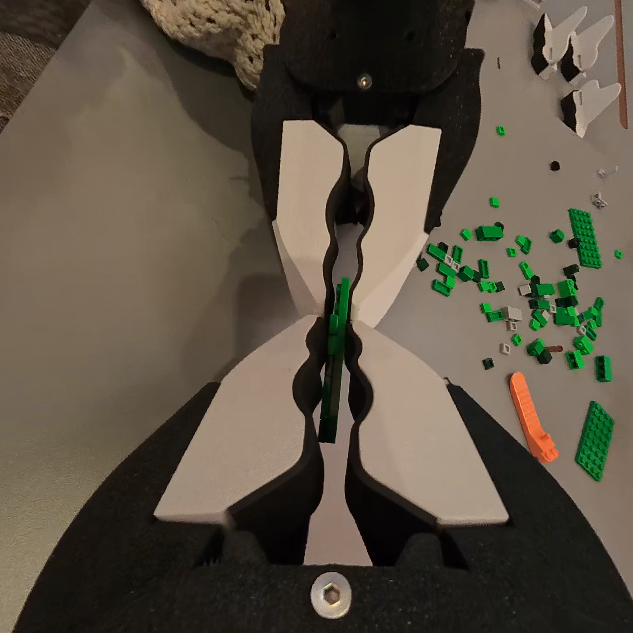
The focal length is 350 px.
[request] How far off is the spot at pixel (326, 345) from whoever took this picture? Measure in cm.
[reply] 13.2
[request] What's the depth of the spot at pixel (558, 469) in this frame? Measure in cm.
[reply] 27.1
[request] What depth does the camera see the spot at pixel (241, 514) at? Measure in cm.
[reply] 6.1
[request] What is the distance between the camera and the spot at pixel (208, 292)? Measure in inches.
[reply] 8.1
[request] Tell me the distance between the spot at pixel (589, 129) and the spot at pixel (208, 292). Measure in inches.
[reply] 23.1
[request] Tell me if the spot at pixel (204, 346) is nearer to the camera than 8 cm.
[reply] no
